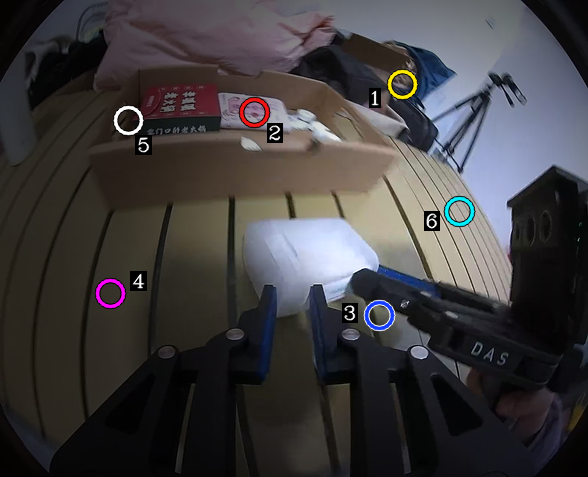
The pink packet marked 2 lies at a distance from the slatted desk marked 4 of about 278 mm.
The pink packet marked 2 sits 279 mm from the camera.
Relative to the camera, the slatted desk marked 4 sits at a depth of 122 mm.
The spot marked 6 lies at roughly 394 mm from the camera.
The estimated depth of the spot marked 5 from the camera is 196 mm.
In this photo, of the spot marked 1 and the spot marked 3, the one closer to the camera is the spot marked 3.
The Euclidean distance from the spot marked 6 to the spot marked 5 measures 605 mm.
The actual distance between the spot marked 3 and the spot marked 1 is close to 940 mm.
